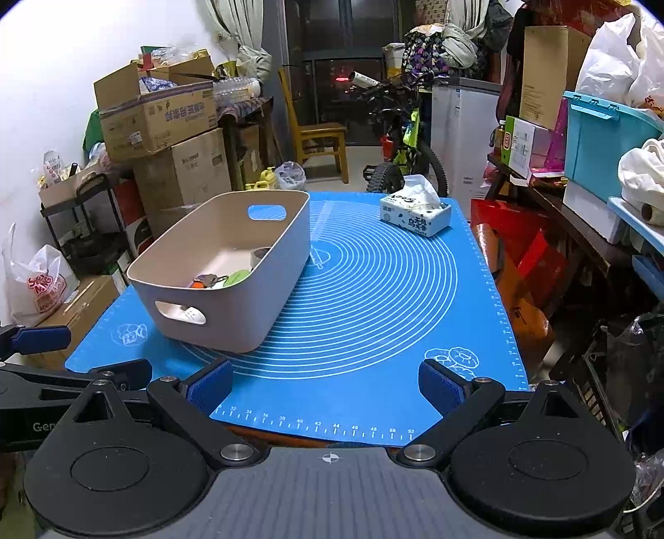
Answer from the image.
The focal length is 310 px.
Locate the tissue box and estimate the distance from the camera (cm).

(415, 214), 60.2 cm

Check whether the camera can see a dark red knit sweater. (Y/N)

N

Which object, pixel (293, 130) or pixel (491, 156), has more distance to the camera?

pixel (293, 130)

